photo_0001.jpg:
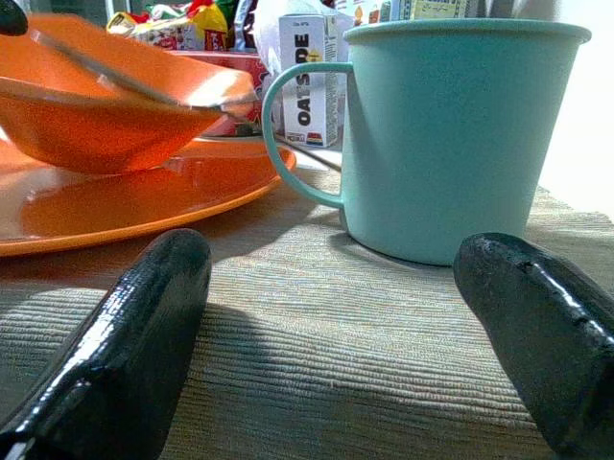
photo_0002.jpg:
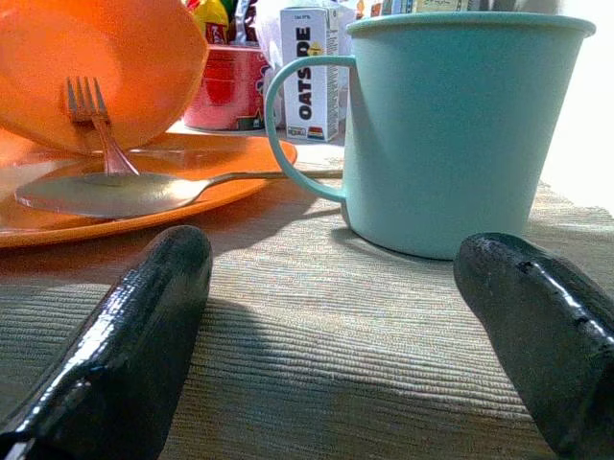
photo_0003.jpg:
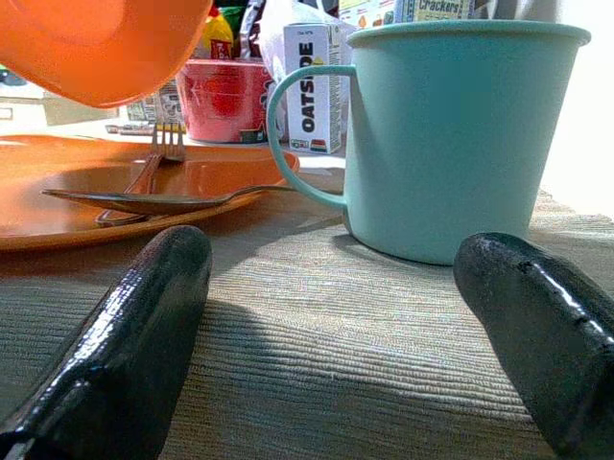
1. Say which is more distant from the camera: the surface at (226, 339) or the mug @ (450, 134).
mug @ (450, 134)
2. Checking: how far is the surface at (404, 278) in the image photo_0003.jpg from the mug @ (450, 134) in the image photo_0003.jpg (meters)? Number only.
0.051
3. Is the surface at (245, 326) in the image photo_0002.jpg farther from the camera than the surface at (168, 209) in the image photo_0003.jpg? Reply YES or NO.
NO.
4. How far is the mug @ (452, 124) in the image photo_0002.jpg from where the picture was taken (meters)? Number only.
0.129
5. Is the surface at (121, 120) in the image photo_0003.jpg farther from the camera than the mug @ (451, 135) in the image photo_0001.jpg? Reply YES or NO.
YES.
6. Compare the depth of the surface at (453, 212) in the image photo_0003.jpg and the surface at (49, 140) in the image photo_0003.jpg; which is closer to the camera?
surface at (453, 212) in the image photo_0003.jpg
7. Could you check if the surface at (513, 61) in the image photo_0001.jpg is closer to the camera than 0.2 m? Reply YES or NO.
YES.
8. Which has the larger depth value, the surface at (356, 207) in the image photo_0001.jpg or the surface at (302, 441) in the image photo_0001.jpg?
surface at (356, 207) in the image photo_0001.jpg
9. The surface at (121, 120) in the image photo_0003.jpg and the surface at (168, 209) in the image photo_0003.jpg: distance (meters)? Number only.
0.433
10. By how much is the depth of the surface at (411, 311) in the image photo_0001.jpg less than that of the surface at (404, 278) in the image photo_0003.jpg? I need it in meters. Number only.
0.024
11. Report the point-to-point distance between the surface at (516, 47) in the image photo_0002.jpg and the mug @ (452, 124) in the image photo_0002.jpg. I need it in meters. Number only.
0.028
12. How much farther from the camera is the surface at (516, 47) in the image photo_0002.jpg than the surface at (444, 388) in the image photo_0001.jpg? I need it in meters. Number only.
0.037
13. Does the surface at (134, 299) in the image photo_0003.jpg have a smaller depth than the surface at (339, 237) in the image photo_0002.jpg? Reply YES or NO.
YES.
